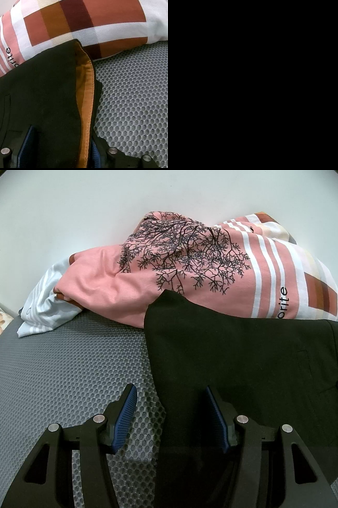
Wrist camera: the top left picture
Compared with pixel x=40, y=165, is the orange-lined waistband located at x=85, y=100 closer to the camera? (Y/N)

N

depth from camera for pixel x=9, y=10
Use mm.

171 millimeters

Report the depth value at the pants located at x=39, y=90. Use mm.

133 millimeters

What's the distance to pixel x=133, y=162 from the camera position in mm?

68 millimeters

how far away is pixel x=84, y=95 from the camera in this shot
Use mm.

127 millimeters

